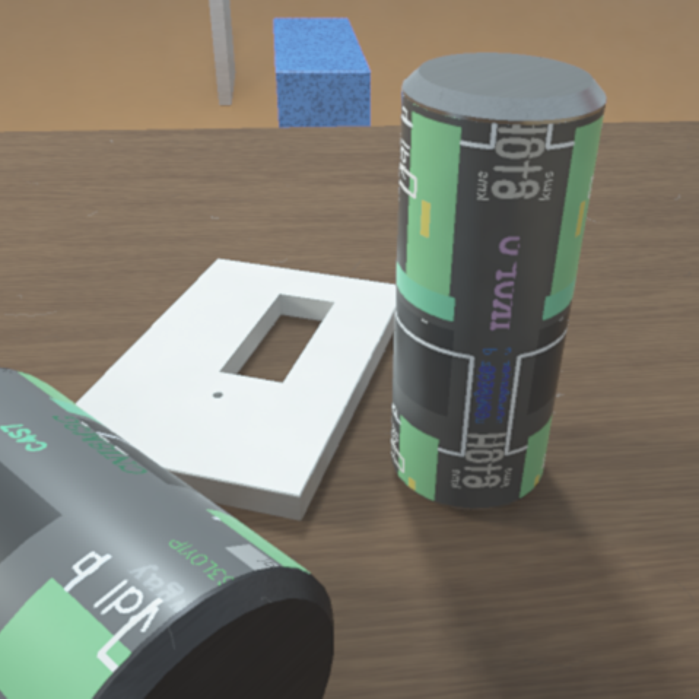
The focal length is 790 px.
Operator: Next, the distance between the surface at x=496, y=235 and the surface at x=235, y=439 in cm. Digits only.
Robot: 12.1
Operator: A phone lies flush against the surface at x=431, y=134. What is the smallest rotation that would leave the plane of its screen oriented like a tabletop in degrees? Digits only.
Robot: 90
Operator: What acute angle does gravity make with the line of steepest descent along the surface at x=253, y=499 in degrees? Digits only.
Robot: 0
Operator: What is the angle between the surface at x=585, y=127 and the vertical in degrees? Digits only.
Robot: 0
